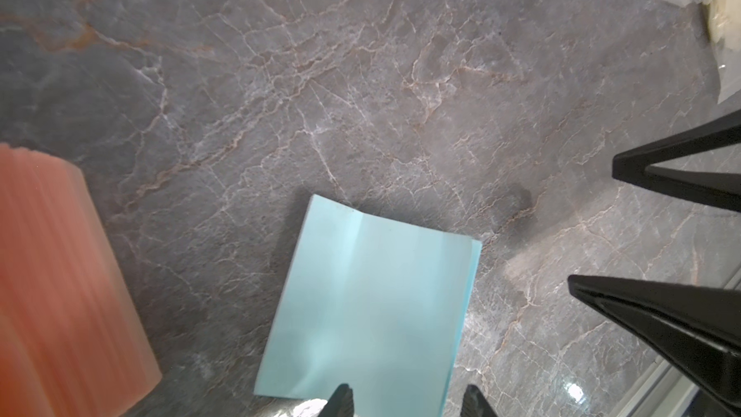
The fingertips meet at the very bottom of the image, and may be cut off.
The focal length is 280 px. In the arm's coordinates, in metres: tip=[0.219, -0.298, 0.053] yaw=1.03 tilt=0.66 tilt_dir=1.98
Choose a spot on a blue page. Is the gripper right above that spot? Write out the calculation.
Blue page: pixel (416, 272)
Spot straight below the gripper: (367, 360)
Error right in the picture ≈ 0.012 m
Error up in the picture ≈ 0.040 m
Picture right, in the arm's axes = (cos(yaw), sin(yaw)) = (cos(1.03), sin(1.03)) = (0.515, 0.857)
Picture up, in the arm's axes = (-sin(yaw), cos(yaw)) = (-0.857, 0.515)
Move = error right * picture right + error up * picture up = 0.012 * (0.515, 0.857) + 0.040 * (-0.857, 0.515) = (-0.028, 0.031) m
Target = tip + move = (0.219, -0.298) + (-0.028, 0.031) = (0.191, -0.267) m
Length of the move = sqrt((-0.028)^2 + 0.031^2) = 0.042 m
Lined up (within 0.02 m)? 0.042 >= 0.02, so no
